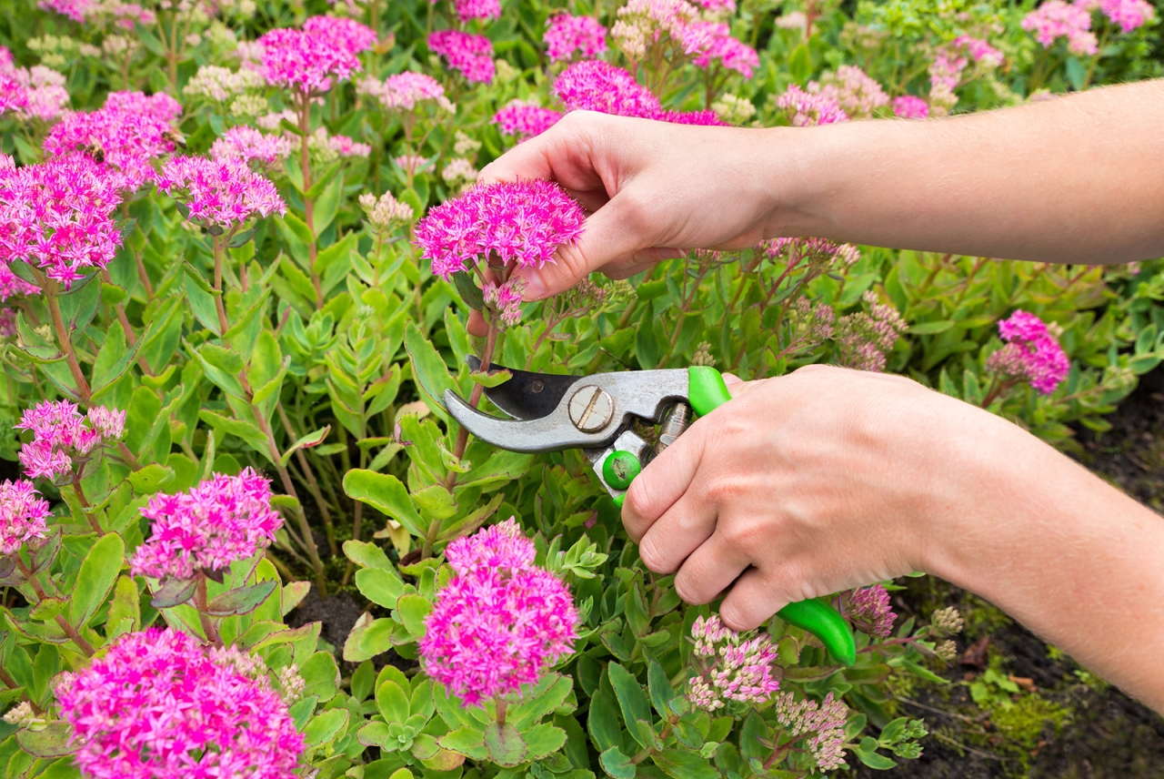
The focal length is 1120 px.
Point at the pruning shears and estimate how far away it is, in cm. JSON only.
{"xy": [618, 440], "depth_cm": 49.5}
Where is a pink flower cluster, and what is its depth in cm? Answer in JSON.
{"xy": [497, 617], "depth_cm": 40.2}
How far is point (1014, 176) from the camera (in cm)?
54.1
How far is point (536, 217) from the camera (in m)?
0.466
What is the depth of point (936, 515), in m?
0.414
